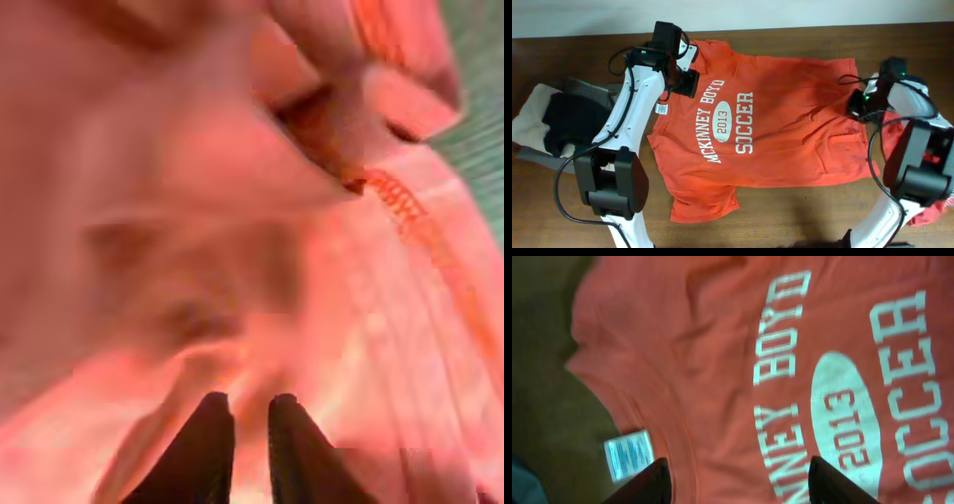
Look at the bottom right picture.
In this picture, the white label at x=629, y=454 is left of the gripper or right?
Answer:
Left, as far as I can tell.
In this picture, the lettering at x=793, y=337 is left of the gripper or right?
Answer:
Right, as far as I can tell.
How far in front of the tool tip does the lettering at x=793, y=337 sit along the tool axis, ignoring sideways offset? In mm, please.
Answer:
It's 154 mm.
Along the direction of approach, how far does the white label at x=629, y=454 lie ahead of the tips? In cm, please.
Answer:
Estimated 11 cm.
